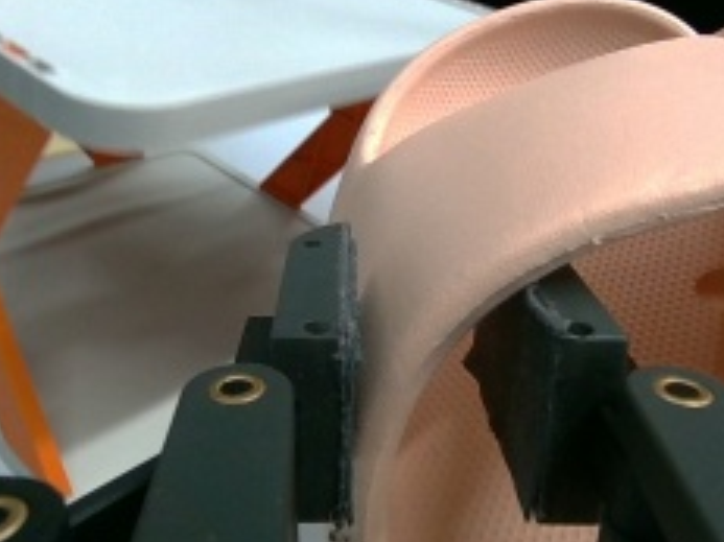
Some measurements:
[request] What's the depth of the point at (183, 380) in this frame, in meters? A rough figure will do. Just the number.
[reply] 0.32
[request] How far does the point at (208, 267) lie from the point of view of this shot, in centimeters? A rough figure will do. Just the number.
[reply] 40
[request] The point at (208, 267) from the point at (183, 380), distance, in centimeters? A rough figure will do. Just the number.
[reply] 9
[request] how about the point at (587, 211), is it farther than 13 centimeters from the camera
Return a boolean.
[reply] false
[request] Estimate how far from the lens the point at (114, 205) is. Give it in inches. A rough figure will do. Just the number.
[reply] 17
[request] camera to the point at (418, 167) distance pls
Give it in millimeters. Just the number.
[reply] 101
